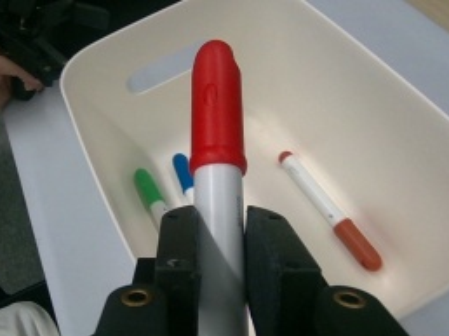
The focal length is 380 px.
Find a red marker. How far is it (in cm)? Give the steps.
Pixel: (347, 232)
Opposite edges: (283, 151), (376, 268)
Size in pixels = √((376 - 283)² + (268 - 151)²) = 149 px
Actual size ≈ 13.1 cm
Distance from the camera = focal length × actual size / size in pixels = 380 × 13.1 / 149 = 33.4 cm
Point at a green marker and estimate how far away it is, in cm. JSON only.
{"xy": [148, 190], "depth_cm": 36.0}
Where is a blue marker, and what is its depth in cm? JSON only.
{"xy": [178, 161], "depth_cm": 37.5}
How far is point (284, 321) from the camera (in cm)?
7.4
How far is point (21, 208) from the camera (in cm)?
128.4
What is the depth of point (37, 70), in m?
0.391
